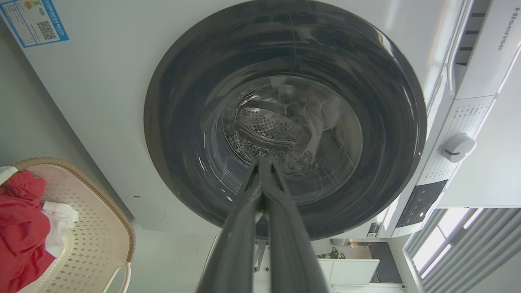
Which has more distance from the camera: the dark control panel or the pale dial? The dark control panel is the farther one.
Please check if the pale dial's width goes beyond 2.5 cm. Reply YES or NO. YES
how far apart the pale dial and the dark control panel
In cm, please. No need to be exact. Close to 17 cm.
